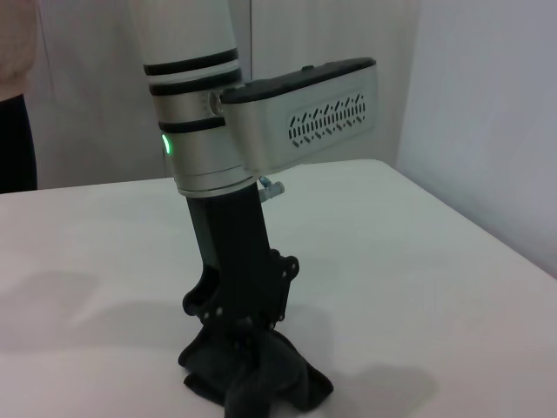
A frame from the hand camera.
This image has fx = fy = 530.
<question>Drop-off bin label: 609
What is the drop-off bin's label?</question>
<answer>The drop-off bin's label is 609.</answer>
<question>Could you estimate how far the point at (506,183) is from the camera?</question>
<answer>64.7 cm</answer>
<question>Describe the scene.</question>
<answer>A silver and black robot arm reaches down toward a white table, with dark, crumpled fabric at its lower end. Pale grey and white surfaces stand behind the table. Part of something dark and tan shows at the left edge.</answer>
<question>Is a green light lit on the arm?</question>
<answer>Yes, a small green light is glowing on the side of the arm.</answer>
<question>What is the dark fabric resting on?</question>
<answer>The white table.</answer>
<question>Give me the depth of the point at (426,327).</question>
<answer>47.3 cm</answer>
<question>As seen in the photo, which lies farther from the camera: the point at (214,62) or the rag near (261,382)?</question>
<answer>the rag near (261,382)</answer>
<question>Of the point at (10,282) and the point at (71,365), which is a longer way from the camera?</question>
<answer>the point at (10,282)</answer>
